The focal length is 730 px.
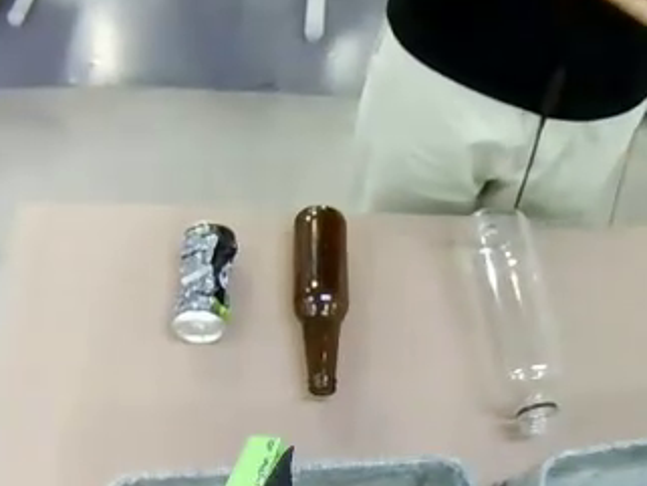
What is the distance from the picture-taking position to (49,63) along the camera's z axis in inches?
84.09

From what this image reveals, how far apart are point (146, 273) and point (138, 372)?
108mm

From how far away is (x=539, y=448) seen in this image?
672 mm

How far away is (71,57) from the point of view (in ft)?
7.087

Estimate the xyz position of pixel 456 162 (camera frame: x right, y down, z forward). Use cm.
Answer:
(17.1, -10.5, 93.4)

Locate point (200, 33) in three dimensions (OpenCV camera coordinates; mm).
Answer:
(-408, -671, 2282)

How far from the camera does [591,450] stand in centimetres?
56.2

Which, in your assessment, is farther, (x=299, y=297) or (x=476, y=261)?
(x=476, y=261)

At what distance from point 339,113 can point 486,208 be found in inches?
47.04

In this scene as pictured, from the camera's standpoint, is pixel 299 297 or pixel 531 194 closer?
pixel 299 297

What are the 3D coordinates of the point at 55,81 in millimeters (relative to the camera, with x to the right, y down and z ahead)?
(-820, -485, 2089)

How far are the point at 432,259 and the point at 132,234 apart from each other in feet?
1.049

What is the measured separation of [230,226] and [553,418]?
1.271 ft

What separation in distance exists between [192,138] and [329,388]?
148.7 cm

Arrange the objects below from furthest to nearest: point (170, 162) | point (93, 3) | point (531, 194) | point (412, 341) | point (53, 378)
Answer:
point (93, 3)
point (170, 162)
point (531, 194)
point (412, 341)
point (53, 378)

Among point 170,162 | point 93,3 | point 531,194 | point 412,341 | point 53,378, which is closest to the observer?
point 53,378

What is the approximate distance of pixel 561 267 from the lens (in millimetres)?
800

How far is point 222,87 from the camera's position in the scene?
7.060ft

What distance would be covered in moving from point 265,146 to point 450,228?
1.293 meters

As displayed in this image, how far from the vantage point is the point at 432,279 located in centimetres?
76.6

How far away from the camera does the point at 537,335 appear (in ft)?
2.440

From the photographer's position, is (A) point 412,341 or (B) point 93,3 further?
(B) point 93,3

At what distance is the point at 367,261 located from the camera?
2.524ft
